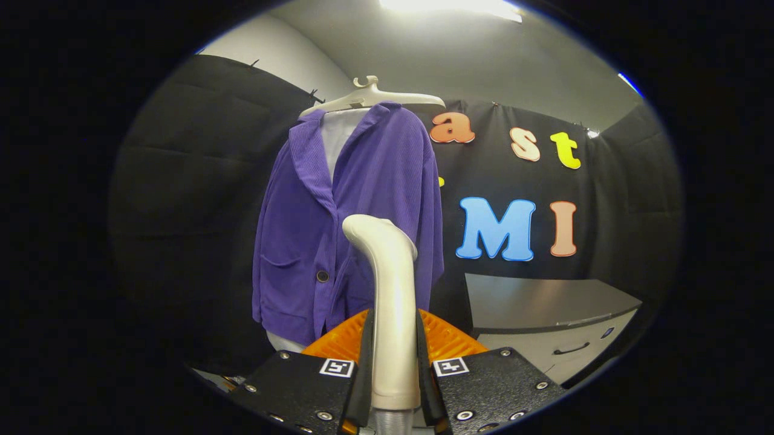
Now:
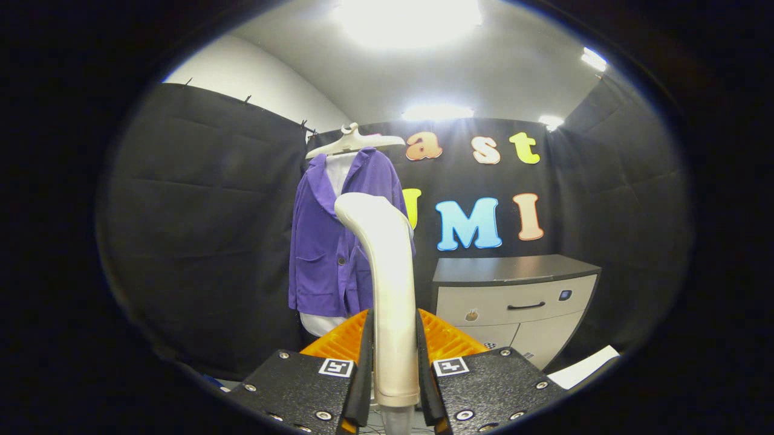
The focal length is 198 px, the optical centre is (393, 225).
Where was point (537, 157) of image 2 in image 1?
[578, 162]
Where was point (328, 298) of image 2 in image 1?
[300, 323]
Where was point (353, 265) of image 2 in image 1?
[341, 287]
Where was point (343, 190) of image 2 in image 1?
[342, 158]
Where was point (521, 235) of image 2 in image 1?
[553, 250]
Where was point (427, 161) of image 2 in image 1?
[456, 145]
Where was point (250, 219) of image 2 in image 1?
[229, 195]
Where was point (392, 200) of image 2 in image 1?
[422, 181]
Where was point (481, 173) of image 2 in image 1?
[518, 170]
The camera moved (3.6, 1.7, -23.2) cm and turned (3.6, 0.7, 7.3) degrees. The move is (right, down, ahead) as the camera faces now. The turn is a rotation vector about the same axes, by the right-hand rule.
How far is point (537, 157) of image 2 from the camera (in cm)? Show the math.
In image 1: (578, 162)
Lens distortion: too large to triangulate
Estimated depth ≈ 92.9 cm
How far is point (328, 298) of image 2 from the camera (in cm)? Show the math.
In image 1: (300, 323)
Lens distortion: too large to triangulate
Estimated depth ≈ 52.3 cm
